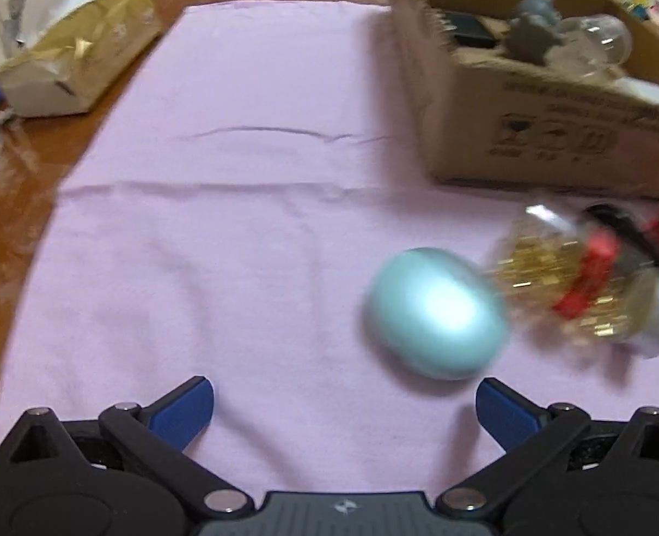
> the camera and the mint case at [436, 313] more than 27 cm apart?
No
> What is the depth value of pixel [627, 300] in cm?
13.7 cm
> the depth at pixel [268, 257] in cm?
18.6 cm
> Depth estimate for pixel [49, 69], please. (in cm)
22.1 cm
> Which is further off, pixel [38, 281] or pixel [615, 451]?
Pixel [38, 281]
> Need depth of pixel [508, 121] from the camera. (in cm)
17.2 cm
> Work out how far pixel [527, 326] is from the camera's viewpoint. (in cm)
16.9 cm
